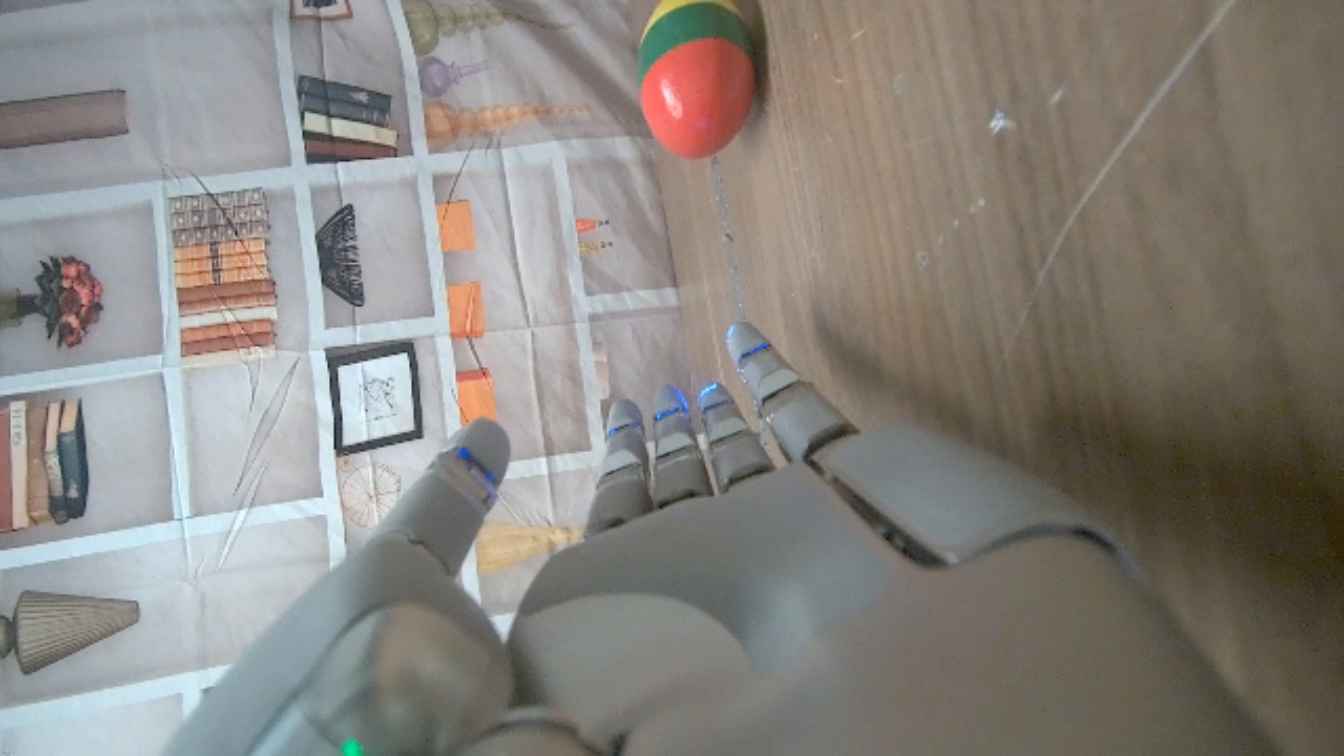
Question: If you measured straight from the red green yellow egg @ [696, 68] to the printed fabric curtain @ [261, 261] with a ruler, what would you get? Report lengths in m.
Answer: 0.569

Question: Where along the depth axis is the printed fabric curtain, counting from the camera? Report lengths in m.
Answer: 0.528

